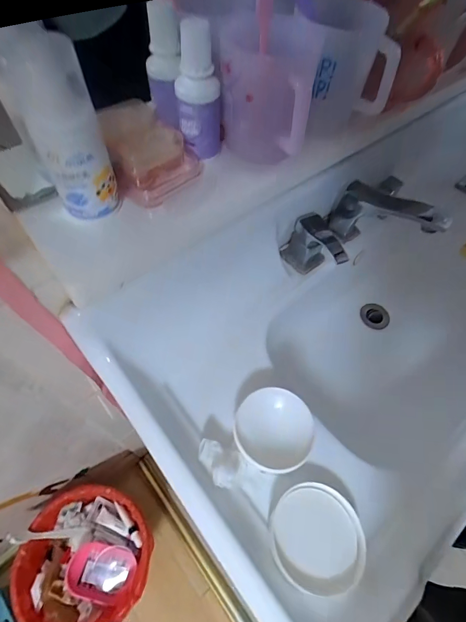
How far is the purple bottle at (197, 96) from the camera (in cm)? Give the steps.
Endpoints: (197, 16), (197, 157)
True size ≈ 11.6 cm
Apparent size = 157 - 16 = 141 px
Focal length ≈ 340 px
Depth = focal length * true size / apparent size = 340 * 11.6 / 141 = 28.0 cm
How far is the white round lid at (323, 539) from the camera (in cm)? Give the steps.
Endpoints: (319, 483), (319, 596)
True size ≈ 12.8 cm
Apparent size = 596 - 483 = 113 px
Depth = focal length * true size / apparent size = 340 * 12.8 / 113 = 38.5 cm
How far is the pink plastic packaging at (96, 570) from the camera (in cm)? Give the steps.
Endpoints: (67, 564), (129, 584)
True size ≈ 15.6 cm
Apparent size = sqrt((129 - 67)^2 + (584 - 564)^2) = 65 px
Depth = focal length * true size / apparent size = 340 * 15.6 / 65 = 81.6 cm
